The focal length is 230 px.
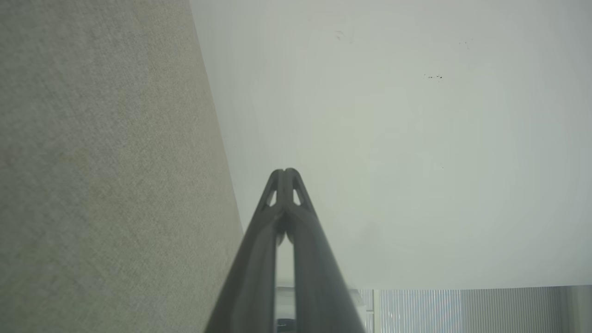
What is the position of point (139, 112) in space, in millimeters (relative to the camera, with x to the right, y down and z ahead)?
(-129, -38, 182)

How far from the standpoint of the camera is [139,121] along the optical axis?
0.596 feet

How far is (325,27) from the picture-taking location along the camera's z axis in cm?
49.9

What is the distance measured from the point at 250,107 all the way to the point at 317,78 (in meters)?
0.193

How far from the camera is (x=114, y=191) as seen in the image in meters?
0.159

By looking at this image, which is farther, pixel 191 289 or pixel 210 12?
pixel 210 12

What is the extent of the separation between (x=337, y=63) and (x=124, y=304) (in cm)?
56.0

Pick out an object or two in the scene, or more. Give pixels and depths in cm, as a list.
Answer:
- grey worktop [92,185]: 14.2 cm
- pale wall [393,138]: 65.3 cm

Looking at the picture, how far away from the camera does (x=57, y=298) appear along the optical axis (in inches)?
4.75

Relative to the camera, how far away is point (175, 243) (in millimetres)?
232

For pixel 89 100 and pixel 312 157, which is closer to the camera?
pixel 89 100

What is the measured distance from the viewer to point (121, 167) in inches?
6.51

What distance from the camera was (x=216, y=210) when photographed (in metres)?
0.336

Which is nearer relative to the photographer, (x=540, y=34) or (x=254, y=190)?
(x=540, y=34)

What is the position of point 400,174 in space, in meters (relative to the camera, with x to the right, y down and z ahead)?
(0.334, 0.050, 0.725)

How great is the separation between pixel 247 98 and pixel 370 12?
13.76 inches

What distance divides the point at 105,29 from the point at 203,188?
0.636 ft

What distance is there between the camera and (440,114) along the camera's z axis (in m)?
0.589
